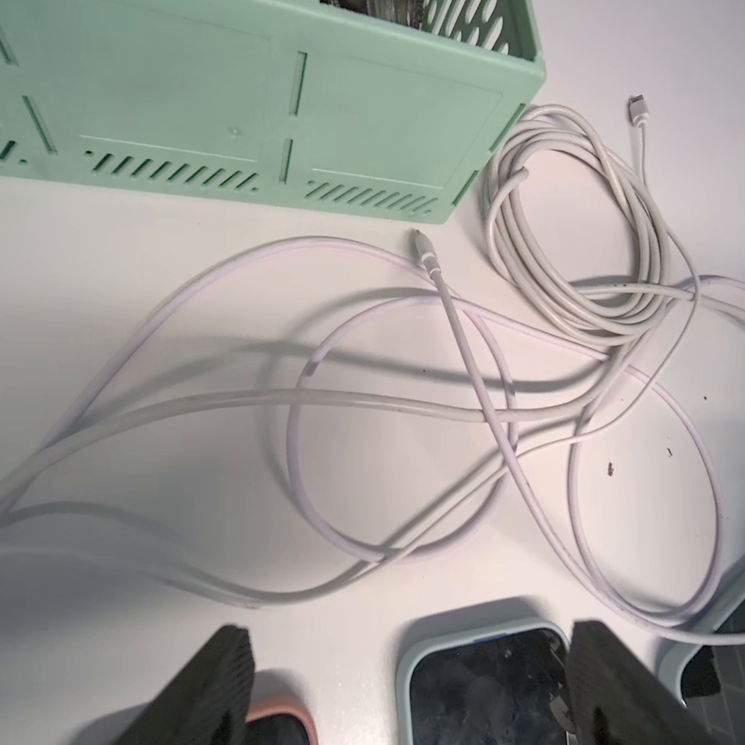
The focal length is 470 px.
1. My fingers need to get to the phone at (483,696). Left or right, up or down, forward or back, by how much each?
[A] 0.028 m left, then 0.098 m up, then 0.043 m forward
[B] 0.028 m right, then 0.098 m down, then 0.043 m forward
[C] 0.028 m left, then 0.098 m down, then 0.043 m forward
[D] 0.028 m right, then 0.098 m up, then 0.043 m forward
B
